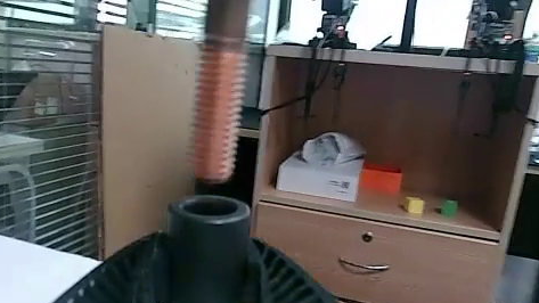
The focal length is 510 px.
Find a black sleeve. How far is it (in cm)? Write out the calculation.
Pixel: (207, 281)
Edges: (172, 279), (245, 282)
Span in pixels = √((245 - 172)² + (282 - 279)²) = 73 px
Actual span ≈ 1.9 cm
Depth = focal length · actual span / span in pixels = 510 · 1.9 / 73 = 13.3 cm
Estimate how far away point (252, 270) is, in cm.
12.8
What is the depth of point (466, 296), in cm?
139.9
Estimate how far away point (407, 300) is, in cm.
145.4
